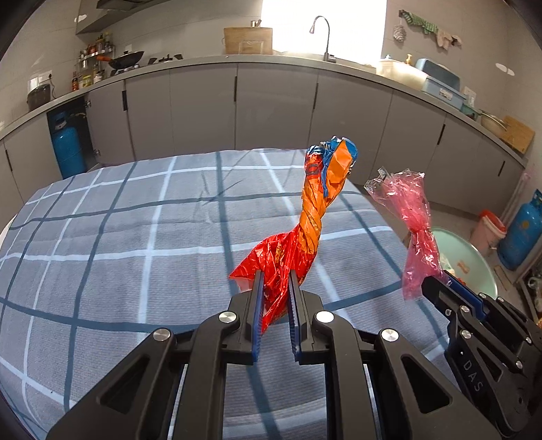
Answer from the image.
### The spot at <224, 132> vs the spot at <301, 97>: how much deeper into the scene is the first?
About 179mm

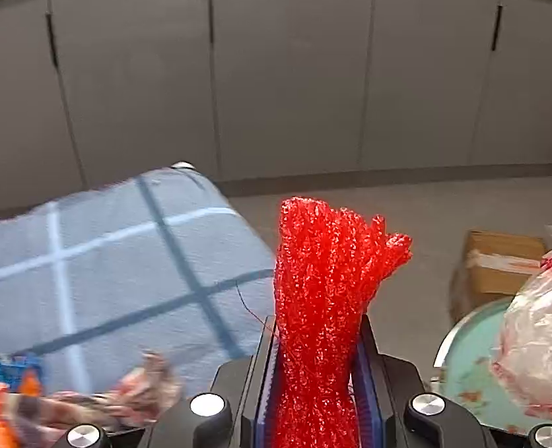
### The spot at <311, 251> vs the spot at <209, 439>: how much deeper into the scene is the first?
About 51mm

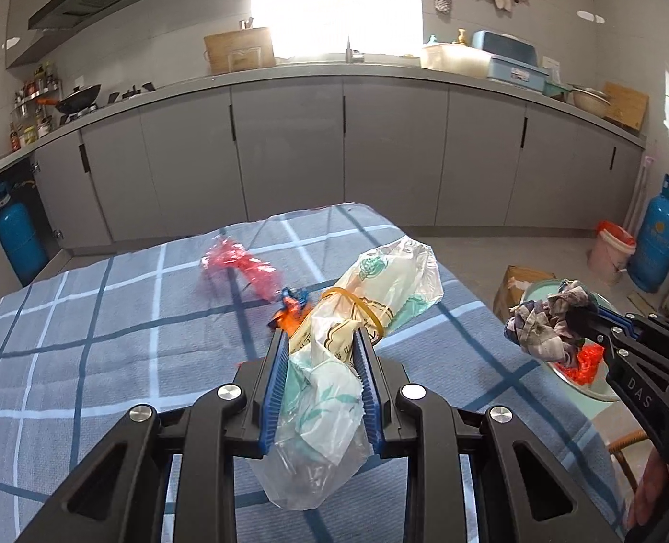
### The spot at <444, 96> vs the spot at <494, 326>: how much deeper into the scene is the first?
About 663mm

